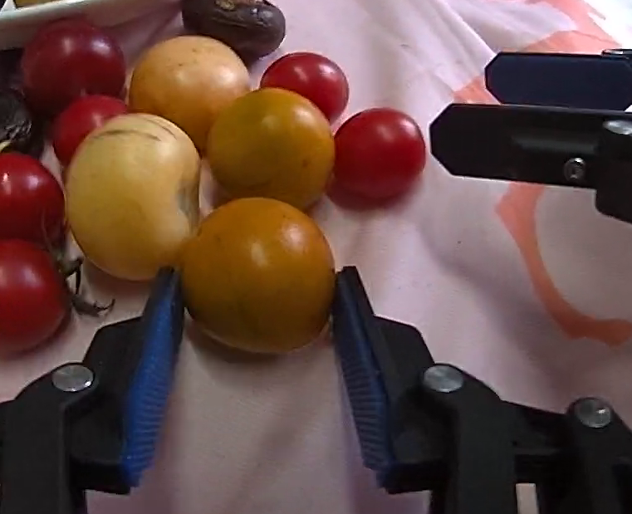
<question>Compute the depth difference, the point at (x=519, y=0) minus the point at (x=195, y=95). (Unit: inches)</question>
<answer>About 3.9 inches</answer>
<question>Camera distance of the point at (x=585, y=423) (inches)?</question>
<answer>About 2.9 inches</answer>
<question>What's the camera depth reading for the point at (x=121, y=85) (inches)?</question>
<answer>About 6.5 inches</answer>
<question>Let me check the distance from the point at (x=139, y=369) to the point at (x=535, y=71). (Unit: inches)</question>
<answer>About 6.1 inches</answer>
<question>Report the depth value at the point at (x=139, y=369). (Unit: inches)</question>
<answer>About 3.3 inches</answer>
